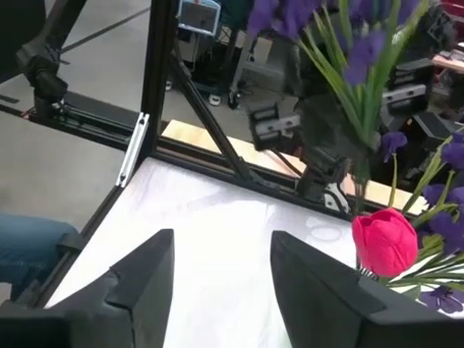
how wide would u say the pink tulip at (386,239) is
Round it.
Approx. 4 cm.

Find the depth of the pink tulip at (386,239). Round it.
Approx. 19 cm.

